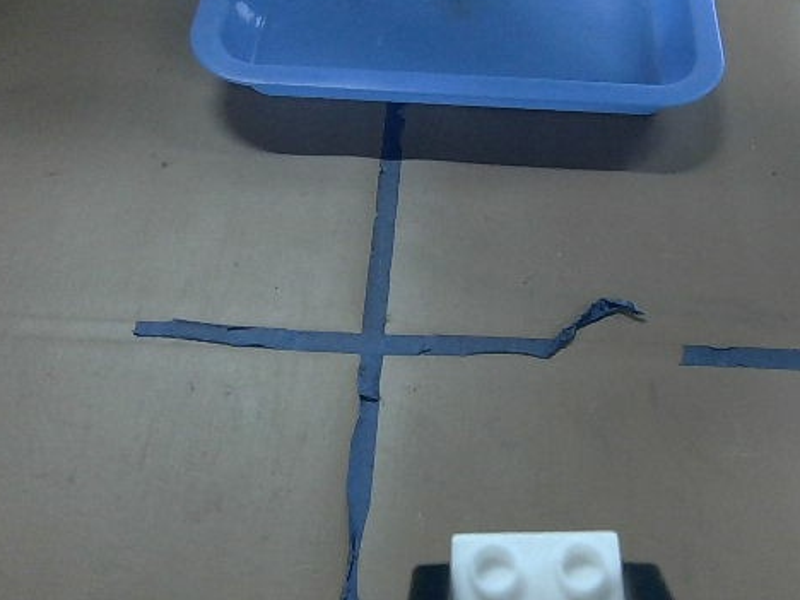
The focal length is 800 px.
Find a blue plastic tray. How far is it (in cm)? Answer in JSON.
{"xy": [535, 12], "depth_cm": 45.5}
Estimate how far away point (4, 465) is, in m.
0.312
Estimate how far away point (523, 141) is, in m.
0.406
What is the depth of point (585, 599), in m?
0.143
